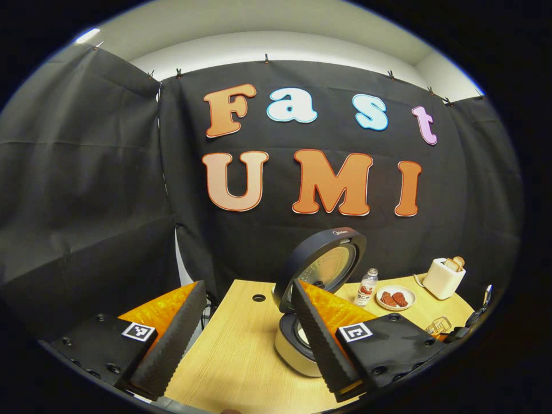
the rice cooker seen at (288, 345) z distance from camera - 11.9 in
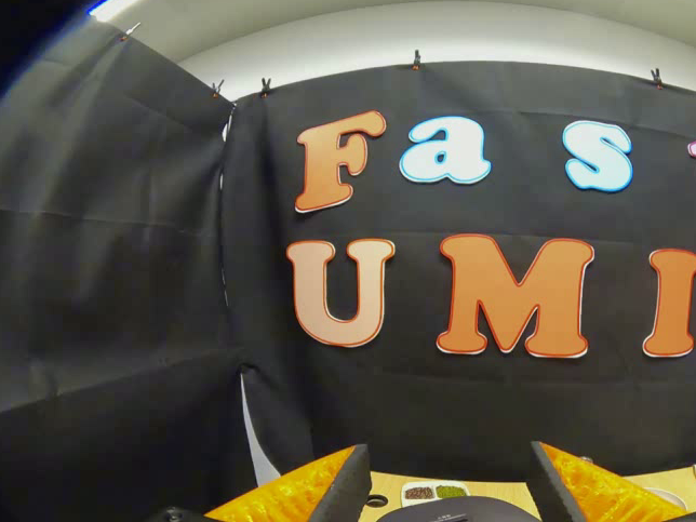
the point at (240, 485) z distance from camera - 34.1 in
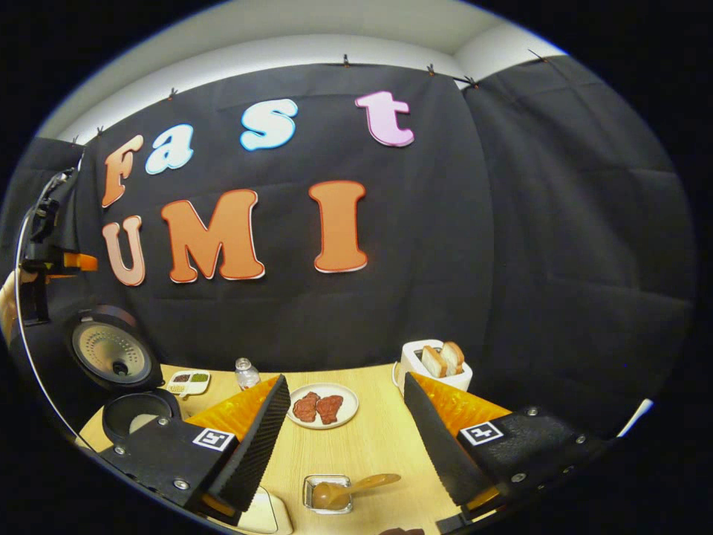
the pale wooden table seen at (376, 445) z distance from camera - 14.7 in
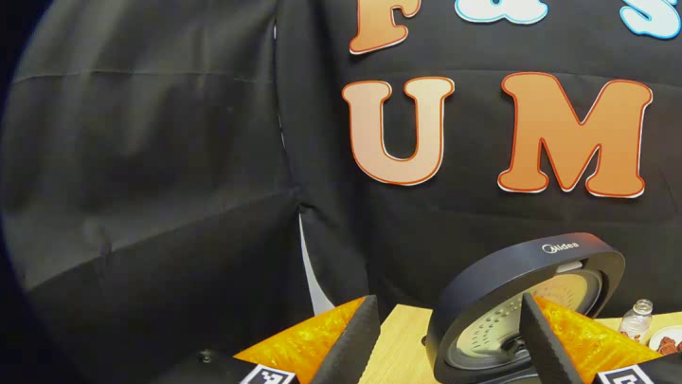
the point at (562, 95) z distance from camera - 19.1 in
